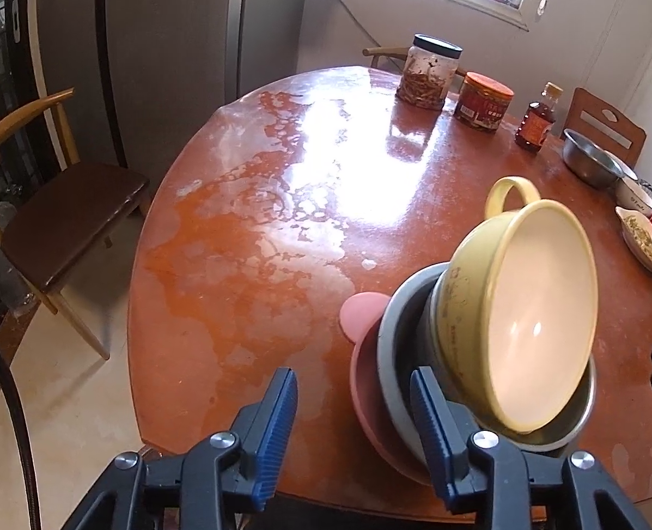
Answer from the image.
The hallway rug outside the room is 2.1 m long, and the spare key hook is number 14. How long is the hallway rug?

The hallway rug is 2.1 m long.

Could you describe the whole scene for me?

A shiny reddish-brown table fills most of the view, with a stack of bowls near the front and jars, a bottle and more bowls toward the back. Wooden chairs stand around it, and a tall grey appliance is behind it on the left. Two dark gripper jaws with blue inner faces reach in from the bottom edge.

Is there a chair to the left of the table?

Yes, there is.

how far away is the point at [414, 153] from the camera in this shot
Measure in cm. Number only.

44.5

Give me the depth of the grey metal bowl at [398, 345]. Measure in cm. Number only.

15.6

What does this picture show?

It shows a glossy reddish-brown table holding bowls, jars and a bottle, seen from above a pair of dark gripper jaws.

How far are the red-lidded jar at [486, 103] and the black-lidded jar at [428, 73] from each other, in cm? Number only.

12.0

